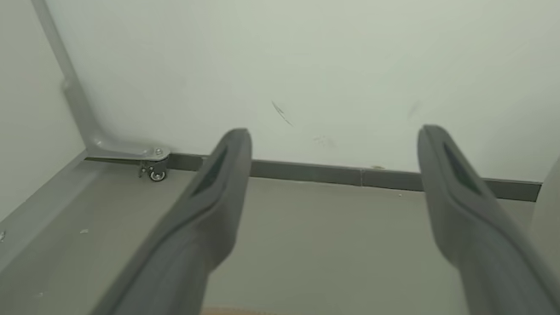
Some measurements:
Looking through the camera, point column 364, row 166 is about 914 millimeters away.
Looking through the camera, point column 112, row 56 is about 958 millimeters away.
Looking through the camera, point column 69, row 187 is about 1065 millimeters away.
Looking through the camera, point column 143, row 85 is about 980 millimeters away.
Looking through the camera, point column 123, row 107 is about 1039 millimeters away.
